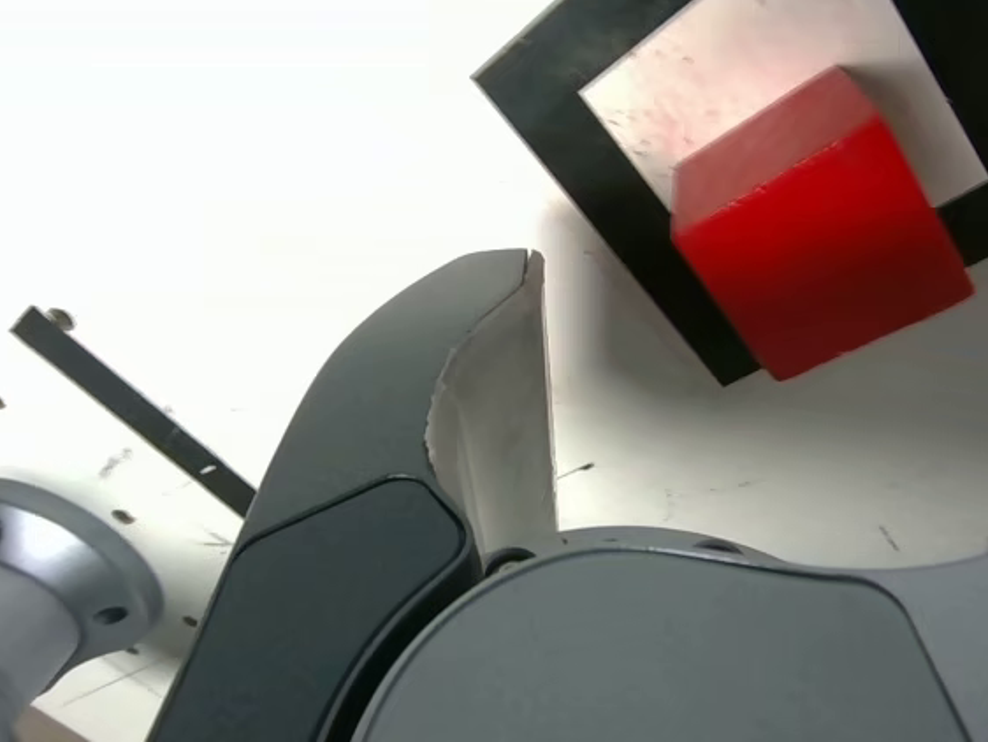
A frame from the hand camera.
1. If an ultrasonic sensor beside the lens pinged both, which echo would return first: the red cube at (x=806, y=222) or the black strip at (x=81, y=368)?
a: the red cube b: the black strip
a: the red cube
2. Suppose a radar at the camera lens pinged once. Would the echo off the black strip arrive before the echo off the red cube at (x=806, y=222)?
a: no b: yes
a: no
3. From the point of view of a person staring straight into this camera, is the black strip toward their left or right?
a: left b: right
b: right
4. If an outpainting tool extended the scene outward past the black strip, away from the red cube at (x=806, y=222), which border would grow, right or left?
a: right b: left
b: left
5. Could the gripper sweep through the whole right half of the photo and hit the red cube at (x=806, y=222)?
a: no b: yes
b: yes
